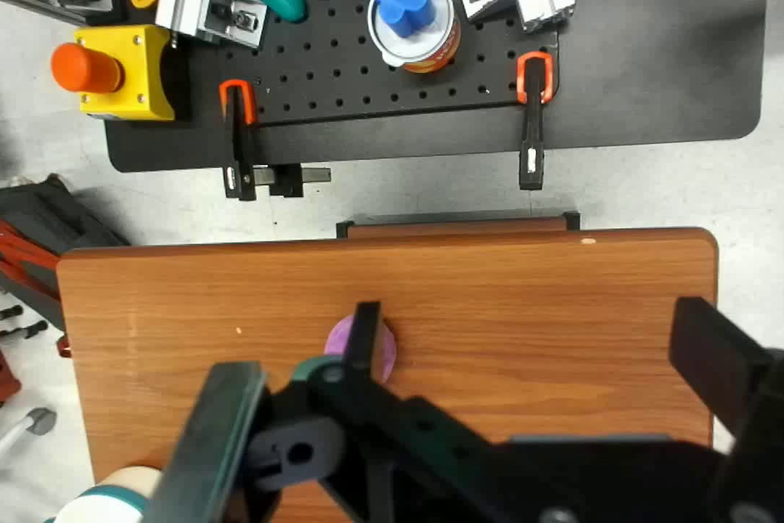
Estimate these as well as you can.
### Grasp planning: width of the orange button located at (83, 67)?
0.035 meters

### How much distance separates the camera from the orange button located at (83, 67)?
0.437 meters

